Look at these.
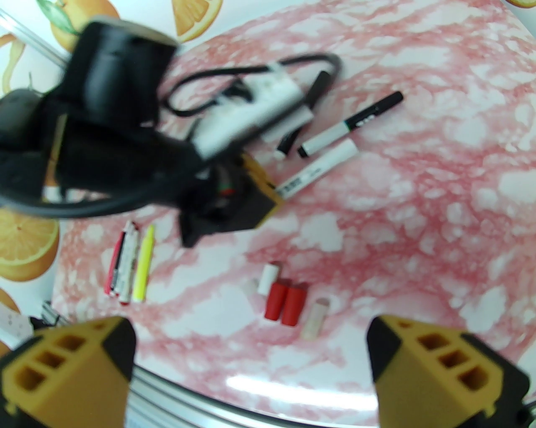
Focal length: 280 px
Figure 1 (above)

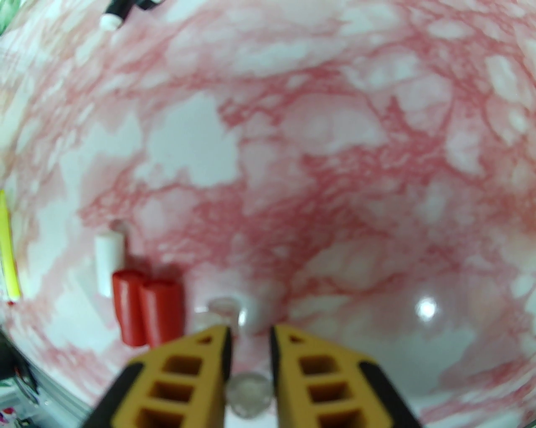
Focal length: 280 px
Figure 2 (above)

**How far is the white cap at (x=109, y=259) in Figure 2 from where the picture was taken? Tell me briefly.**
4.7 inches.

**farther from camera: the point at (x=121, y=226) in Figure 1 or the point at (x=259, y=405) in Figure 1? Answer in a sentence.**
It's the point at (x=121, y=226) in Figure 1.

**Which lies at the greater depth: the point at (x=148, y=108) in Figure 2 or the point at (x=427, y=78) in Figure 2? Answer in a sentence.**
The point at (x=148, y=108) in Figure 2 is deeper.

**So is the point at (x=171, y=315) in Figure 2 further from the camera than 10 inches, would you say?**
nope

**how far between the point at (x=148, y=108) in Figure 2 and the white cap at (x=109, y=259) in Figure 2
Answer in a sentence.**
My estimate is 3.0 inches.

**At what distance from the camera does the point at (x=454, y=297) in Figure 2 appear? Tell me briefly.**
Maybe 3.0 inches.

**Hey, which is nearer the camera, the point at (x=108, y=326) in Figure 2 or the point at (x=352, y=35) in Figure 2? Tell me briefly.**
Going with the point at (x=352, y=35) in Figure 2.

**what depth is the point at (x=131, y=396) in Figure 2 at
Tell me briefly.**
Roughly 1.8 inches from the viewpoint.

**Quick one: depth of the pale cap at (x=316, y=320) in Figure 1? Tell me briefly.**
Somewhere near 9.4 inches.

